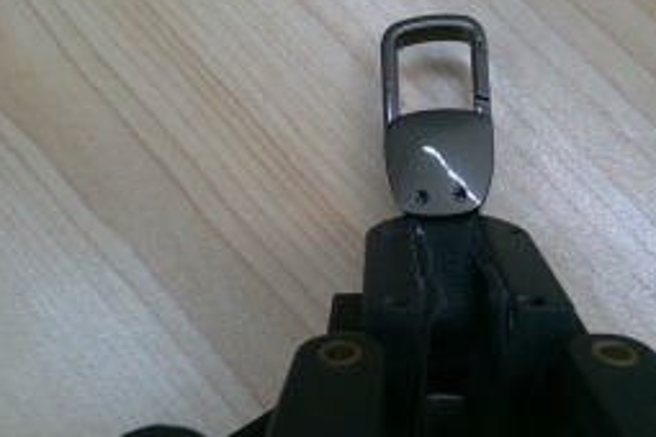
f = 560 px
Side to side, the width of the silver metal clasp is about 18 mm.
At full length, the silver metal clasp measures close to 34 mm.
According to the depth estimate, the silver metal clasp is 92 mm from the camera.
